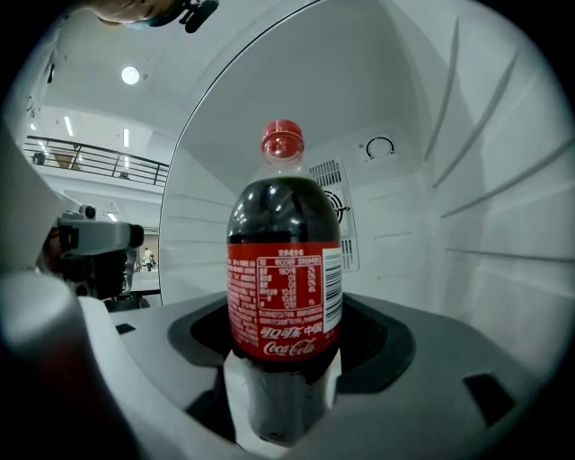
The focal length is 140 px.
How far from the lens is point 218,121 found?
17.4 cm

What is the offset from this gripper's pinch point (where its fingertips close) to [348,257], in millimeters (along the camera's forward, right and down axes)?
(106, 107, -1)

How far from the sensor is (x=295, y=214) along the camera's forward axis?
67 mm

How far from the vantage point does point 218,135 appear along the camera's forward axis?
20.2 cm

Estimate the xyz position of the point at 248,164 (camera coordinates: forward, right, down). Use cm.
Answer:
(30.5, -9.6, -14.9)

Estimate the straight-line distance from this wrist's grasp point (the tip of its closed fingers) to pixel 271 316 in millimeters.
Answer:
52

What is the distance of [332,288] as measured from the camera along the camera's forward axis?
2.69 inches

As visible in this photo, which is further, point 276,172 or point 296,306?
point 276,172

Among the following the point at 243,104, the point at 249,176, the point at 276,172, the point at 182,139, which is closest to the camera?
the point at 276,172

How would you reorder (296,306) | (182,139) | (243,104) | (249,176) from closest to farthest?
(296,306), (243,104), (182,139), (249,176)

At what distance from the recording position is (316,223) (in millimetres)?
69

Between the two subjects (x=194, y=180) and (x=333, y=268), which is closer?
(x=333, y=268)

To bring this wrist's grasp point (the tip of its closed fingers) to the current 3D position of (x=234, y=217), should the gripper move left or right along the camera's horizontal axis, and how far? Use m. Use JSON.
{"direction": "left", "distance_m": 0.024}

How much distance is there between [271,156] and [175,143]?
260 millimetres

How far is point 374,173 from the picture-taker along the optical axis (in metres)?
0.195

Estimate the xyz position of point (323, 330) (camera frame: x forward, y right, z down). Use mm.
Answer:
(60, 19, 55)

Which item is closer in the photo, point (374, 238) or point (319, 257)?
point (319, 257)

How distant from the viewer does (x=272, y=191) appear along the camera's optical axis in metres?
0.074

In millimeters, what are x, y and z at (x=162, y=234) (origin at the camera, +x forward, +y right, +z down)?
(173, -204, 13)

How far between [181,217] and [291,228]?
23.5cm

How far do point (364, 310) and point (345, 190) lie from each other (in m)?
0.204

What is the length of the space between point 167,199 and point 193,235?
7.9 cm

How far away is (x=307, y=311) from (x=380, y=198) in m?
0.208

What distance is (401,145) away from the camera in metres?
0.165

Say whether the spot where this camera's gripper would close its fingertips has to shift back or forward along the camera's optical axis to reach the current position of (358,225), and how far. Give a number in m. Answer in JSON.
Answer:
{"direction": "forward", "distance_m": 0.101}

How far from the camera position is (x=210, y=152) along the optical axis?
23.9 centimetres

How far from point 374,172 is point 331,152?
0.307 ft
